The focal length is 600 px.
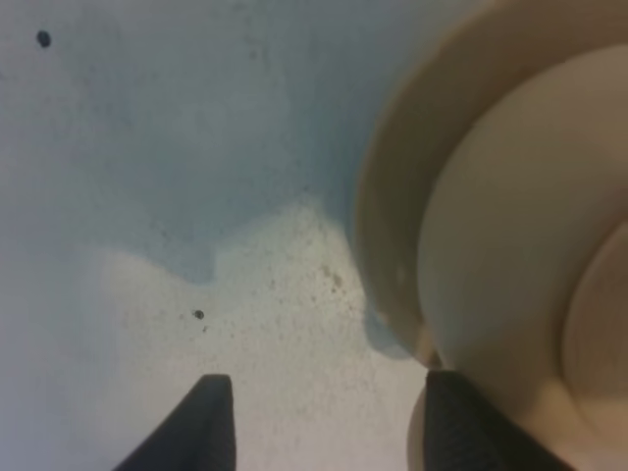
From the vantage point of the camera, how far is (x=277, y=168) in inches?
6.17

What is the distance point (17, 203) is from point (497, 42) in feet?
0.42

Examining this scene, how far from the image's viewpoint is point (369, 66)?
14.9 cm

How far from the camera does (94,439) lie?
0.18 metres

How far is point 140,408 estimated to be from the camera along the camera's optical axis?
0.597 ft

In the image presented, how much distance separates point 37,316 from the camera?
169 mm

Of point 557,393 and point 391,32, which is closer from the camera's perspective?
point 557,393

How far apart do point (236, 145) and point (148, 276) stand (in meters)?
0.04

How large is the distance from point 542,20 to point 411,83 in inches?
1.27

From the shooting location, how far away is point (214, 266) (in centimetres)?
16.6

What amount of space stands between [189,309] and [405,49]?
0.09m

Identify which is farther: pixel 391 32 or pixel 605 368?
pixel 391 32

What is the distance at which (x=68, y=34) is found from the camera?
14.3 cm

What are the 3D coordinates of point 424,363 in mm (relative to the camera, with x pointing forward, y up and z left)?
(179, -39, -33)

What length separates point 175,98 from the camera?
0.15 metres

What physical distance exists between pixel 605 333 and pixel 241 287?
0.10m

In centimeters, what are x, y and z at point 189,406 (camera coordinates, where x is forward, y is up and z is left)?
(10.2, -2.9, 2.1)

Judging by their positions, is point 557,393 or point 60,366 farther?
point 60,366

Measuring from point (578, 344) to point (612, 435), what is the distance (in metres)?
0.02

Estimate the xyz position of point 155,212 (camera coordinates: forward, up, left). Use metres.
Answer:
(0.159, 0.005, 0.042)

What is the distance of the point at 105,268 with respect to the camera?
16.4 centimetres
